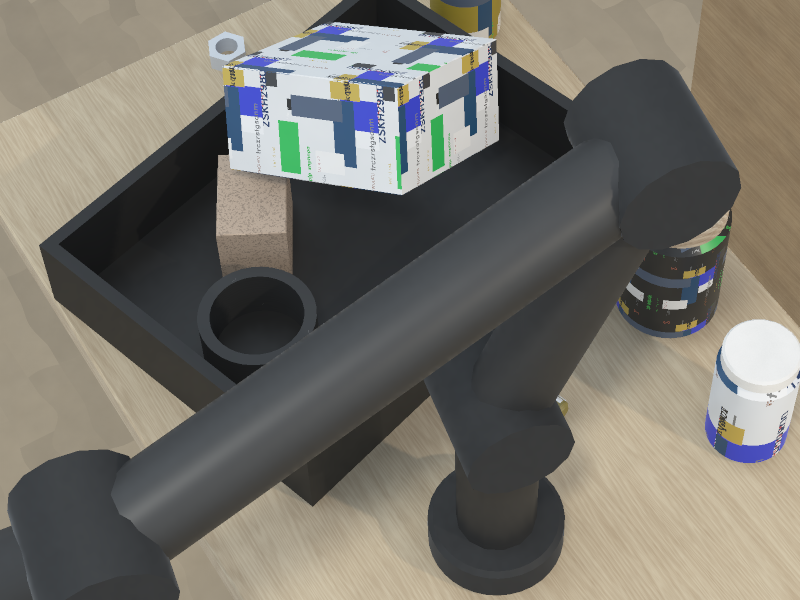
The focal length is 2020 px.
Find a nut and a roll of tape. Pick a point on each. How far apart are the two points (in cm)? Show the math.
Nut: at (225, 45), depth ≈ 183.9 cm
Roll of tape: at (246, 299), depth ≈ 165.6 cm
Offset across the image ≈ 23.4 cm
Depth offset = 183.9 - 165.6 = 18.3 cm
Total distance = sqrt(offset across the image^2 + depth offset^2) = sqrt(23.4^2 + 18.3^2) = 29.7 cm
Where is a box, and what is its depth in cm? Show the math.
Pixel: (362, 106)
Edge pixels: (224, 93), (498, 122)
Apparent size = sqrt((498 - 224)^2 + (122 - 93)^2) = 276 px
Actual size ≈ 22.8 cm
Distance from the camera = focal length * actual size / apparent size = 2020 * 22.8 / 276 = 166.9 cm
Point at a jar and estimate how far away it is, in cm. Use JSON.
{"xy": [753, 391], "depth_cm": 149.4}
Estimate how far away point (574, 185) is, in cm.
118.7
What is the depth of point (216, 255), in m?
1.707
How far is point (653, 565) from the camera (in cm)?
153.0
